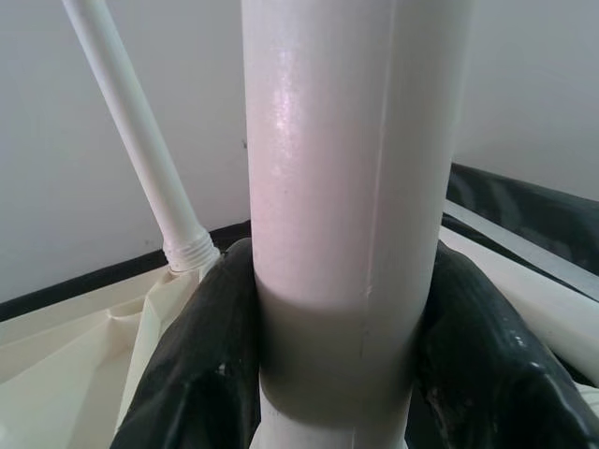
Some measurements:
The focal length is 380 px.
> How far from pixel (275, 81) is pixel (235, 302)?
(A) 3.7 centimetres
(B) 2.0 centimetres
(A) 3.7 centimetres
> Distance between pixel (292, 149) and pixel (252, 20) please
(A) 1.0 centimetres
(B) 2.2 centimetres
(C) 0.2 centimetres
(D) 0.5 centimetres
(B) 2.2 centimetres
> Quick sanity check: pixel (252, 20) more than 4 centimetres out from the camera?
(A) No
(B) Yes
(B) Yes
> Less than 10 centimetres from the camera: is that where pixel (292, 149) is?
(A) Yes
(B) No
(A) Yes
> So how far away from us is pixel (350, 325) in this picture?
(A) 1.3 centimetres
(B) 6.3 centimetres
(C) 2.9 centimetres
(B) 6.3 centimetres
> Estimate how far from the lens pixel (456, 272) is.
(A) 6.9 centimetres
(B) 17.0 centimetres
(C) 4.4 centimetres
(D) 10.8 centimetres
(A) 6.9 centimetres
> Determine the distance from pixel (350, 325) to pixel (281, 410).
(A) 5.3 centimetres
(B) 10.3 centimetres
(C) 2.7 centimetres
(C) 2.7 centimetres
